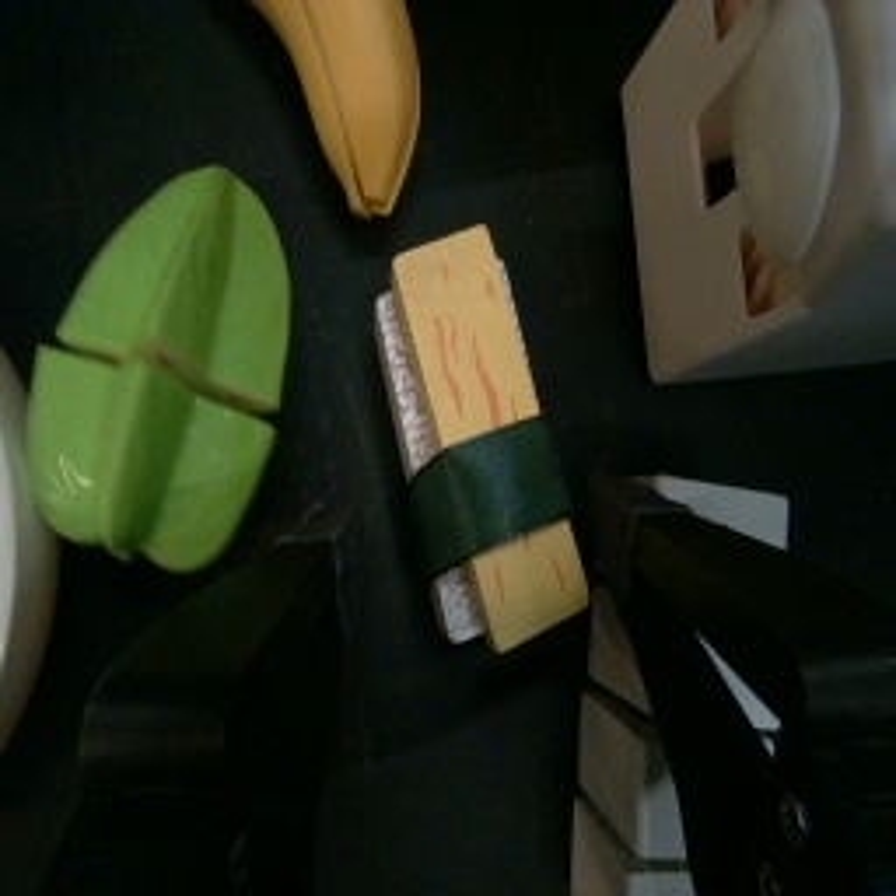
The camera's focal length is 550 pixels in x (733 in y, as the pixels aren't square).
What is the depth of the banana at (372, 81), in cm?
13.1
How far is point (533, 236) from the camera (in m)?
0.166
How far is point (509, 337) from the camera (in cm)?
13.1
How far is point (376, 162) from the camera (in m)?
0.138
